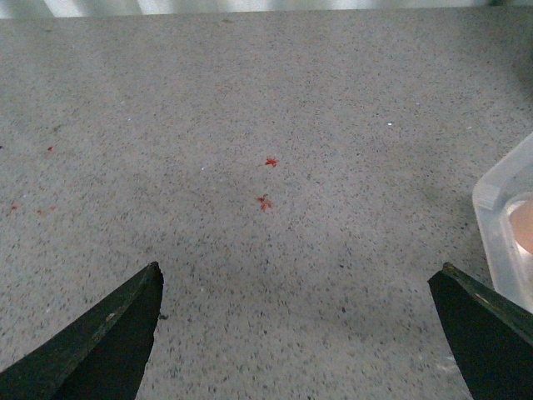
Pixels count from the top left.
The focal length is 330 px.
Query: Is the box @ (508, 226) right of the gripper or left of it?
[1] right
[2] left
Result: 1
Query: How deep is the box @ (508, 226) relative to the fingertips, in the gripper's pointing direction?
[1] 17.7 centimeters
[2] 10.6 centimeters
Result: 2
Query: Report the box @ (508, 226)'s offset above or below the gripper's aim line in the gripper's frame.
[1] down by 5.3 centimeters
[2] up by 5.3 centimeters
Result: 1
